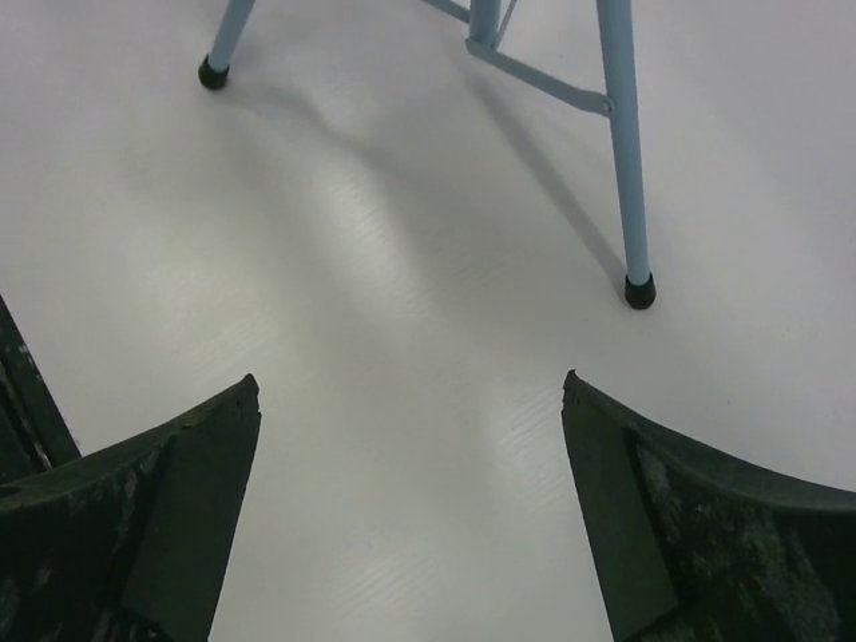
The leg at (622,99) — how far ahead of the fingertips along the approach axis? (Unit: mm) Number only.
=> 155
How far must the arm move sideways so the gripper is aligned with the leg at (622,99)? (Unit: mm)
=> right by 97
